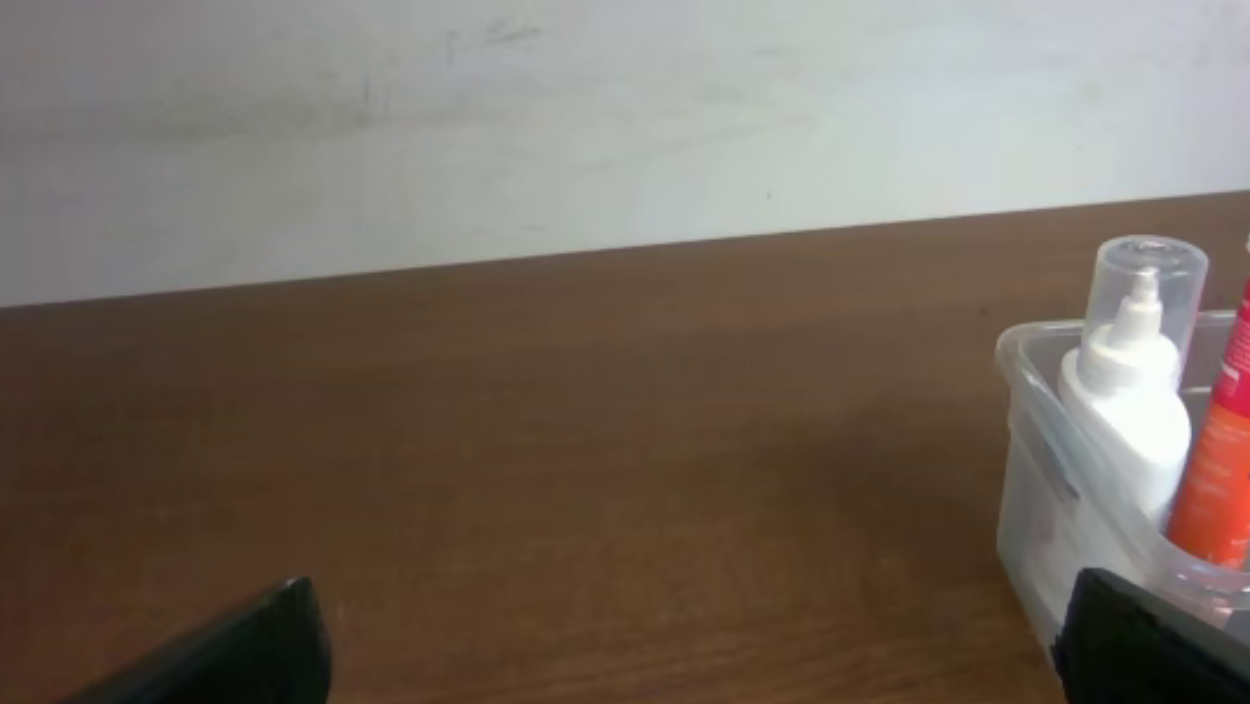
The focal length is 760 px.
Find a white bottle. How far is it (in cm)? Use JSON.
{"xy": [1117, 374], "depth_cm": 24.6}
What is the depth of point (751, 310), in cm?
52.4
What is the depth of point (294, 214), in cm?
58.6
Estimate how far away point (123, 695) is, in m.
0.065
